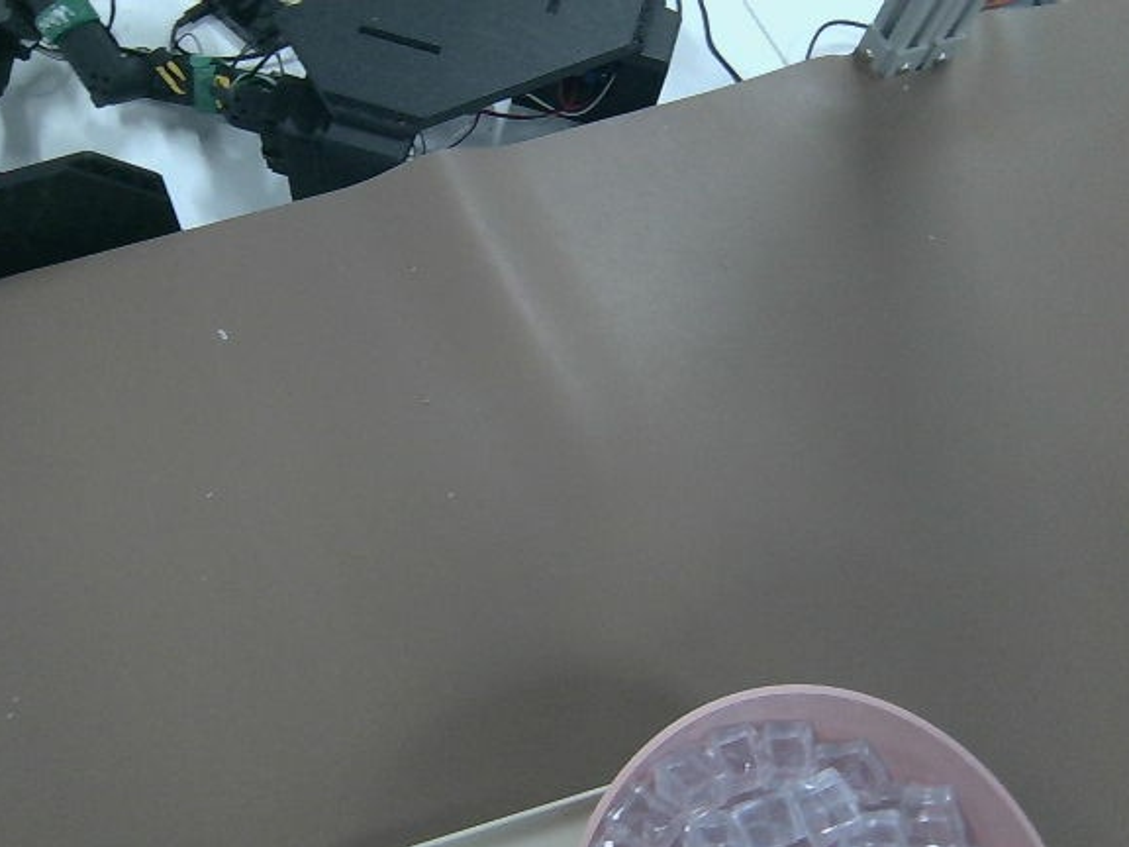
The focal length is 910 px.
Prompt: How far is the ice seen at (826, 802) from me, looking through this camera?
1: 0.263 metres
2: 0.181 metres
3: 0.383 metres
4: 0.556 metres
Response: 3

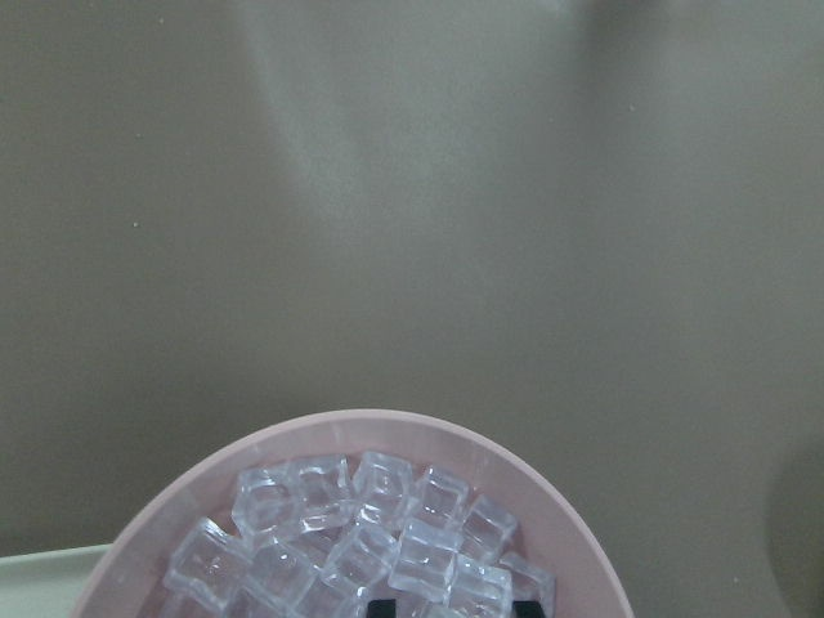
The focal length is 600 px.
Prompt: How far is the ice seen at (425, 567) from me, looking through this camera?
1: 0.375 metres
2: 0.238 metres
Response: 2

